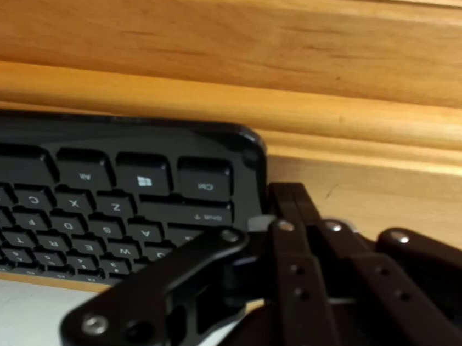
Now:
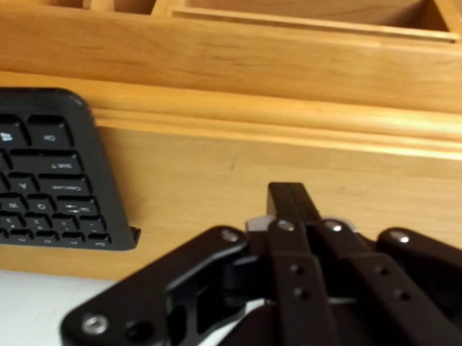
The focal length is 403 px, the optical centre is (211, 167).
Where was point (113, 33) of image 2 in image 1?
[170, 13]
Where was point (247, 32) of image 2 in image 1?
[356, 10]
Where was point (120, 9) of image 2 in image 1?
out of view
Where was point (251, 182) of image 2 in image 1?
[347, 214]
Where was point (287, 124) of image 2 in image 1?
[415, 143]
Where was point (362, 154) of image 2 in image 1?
out of view
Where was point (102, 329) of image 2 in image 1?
on the gripper
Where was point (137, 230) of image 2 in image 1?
hidden
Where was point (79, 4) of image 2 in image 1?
out of view
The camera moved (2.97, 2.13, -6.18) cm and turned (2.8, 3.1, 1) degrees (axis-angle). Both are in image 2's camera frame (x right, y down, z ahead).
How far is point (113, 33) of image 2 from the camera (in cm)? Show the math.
In image 1: (170, 13)
Lens distortion: small
Corrected for the turn = (170, 13) rotated by (-2.8, -3.1, -1) degrees = (146, 35)
Shift in x = 146 - 113 = 33 px
Pixels from centre = 146 - 211 = -65 px
Depth = (focal length * move right - pixels from centre * move ahead) / shift = (403 * 2.97 - (-65) * (-6.18)) / 33 = (1196.91 - 401.7) / 33 = 795.21 / 33 = 24.1 cm
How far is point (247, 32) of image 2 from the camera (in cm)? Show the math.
In image 1: (356, 10)
Lens distortion: small
Corrected for the turn = (356, 10) rotated by (-2.8, -3.1, -1) degrees = (327, 33)
Shift in x = 327 - 247 = 80 px
Pixels from centre = 327 - 211 = 116 px
Depth = (focal length * move right - pixels from centre * move ahead) / shift = (403 * 2.97 - 116 * (-6.18)) / 80 = (1196.91 - (-716.88)) / 80 = 1913.79 / 80 = 23.9 cm
